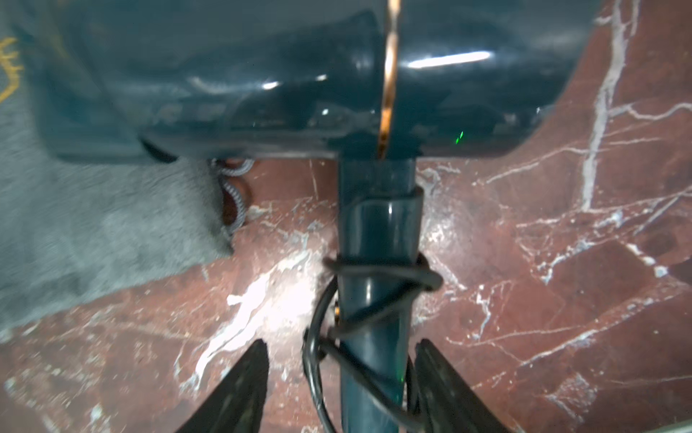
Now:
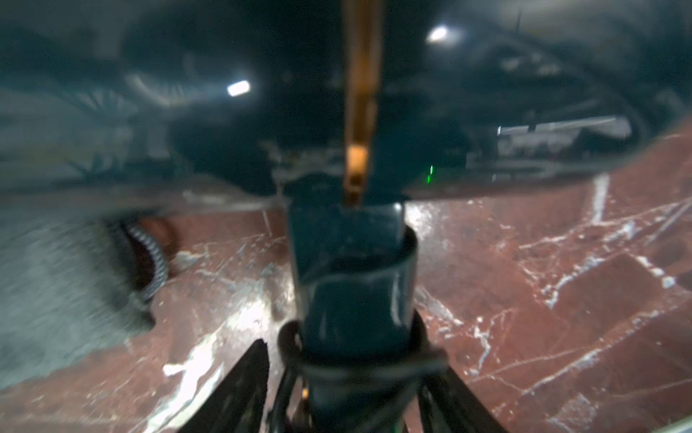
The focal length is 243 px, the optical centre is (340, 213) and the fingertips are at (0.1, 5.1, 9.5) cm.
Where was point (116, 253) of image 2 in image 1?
[216, 198]
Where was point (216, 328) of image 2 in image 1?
[270, 269]
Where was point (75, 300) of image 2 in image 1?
[191, 223]
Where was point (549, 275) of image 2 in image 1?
[543, 253]
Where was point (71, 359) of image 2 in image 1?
[180, 268]
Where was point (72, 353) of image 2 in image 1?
[182, 262]
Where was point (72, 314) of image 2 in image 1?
[188, 233]
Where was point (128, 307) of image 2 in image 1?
[220, 236]
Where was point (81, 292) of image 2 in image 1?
[195, 219]
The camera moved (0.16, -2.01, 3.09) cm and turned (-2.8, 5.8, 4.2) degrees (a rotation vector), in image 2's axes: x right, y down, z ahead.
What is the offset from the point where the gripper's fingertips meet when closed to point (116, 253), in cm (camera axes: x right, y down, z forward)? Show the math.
Match in image 1: (216, 198)
Lens distortion: small
With the camera's turn undone = (216, 198) rotated by (2.8, -5.8, -4.2) degrees = (181, 195)
Parallax in x = 181 − 116 = 65 px
Pixels from centre = 181 − 340 = -159 px
Depth = (focal length × move right − pixels from centre × move ahead) ÷ parallax = (243 × 0.16 − (-159) × 3.09) ÷ 65 = (38.88 − (-491.31)) ÷ 65 = 530.19 ÷ 65 = 8.2 cm
Right of the camera = (x − centre x) × depth ÷ focal length = (116 − 340) × 8.2 ÷ 243 = -7.6 cm
Down from the camera = (y − centre y) × depth ÷ focal length = (253 − 213) × 8.2 ÷ 243 = 1.3 cm
Offset = (right, down, depth) − fingertips = (-7.6, 1.3, 8.2) − (0.1, 5.1, 9.5) = (-7.7, -3.8, -1.3) cm
Between the fingers? no
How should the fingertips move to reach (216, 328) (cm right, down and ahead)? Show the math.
Match in image 1: (270, 269)
Lens distortion: small
With the camera's turn undone = (270, 269) rotated by (2.8, -5.8, -4.2) degrees = (247, 264)
Parallax in y = 264 − 328 = -64 px
Pixels from centre = 264 − 213 = 51 px
Depth = (focal length × move down − pixels from centre × move ahead) ÷ parallax = (243 × (-2.01) − 51 × 3.09) ÷ (-64) = (-488.43 − 157.59) ÷ (-64) = -646.02 ÷ (-64) = 10.1 cm
Right of the camera ≈ -5.1 cm
Down from the camera ≈ 4.5 cm
Offset = (right, down, depth) − fingertips = (-5.1, 4.5, 10.1) − (0.1, 5.1, 9.5) = (-5.2, -0.6, 0.6) cm
Between the fingers? no
